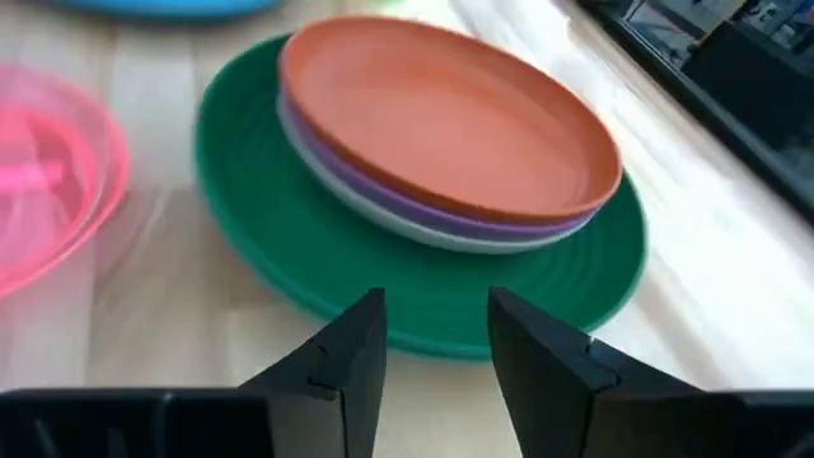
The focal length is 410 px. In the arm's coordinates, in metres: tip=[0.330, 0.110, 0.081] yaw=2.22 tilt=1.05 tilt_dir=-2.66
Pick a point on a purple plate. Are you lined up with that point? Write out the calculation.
Purple plate: at (383, 191)
Going straight down, the gripper lands at: (365, 406)
Error right in the image: about -0.010 m (measured parallel to the ground, though from here the point appears right of the landing spot)
Error up in the image: about 0.071 m
Image right, in the arm's axes = (cos(yaw), sin(yaw)) = (cos(2.22), sin(2.22)) = (-0.605, 0.797)
Image up, in the arm's axes = (-sin(yaw), cos(yaw)) = (-0.797, -0.605)
Move = error right * image right + error up * image up = -0.010 * (-0.605, 0.797) + 0.071 * (-0.797, -0.605) = (-0.051, -0.051) m
New position = tip + move = (0.330, 0.110) + (-0.051, -0.051) = (0.279, 0.059) m
Length of the move = sqrt((-0.051)^2 + (-0.051)^2) = 0.072 m
Lined up (within 0.02 m)? 0.072 >= 0.02, so no
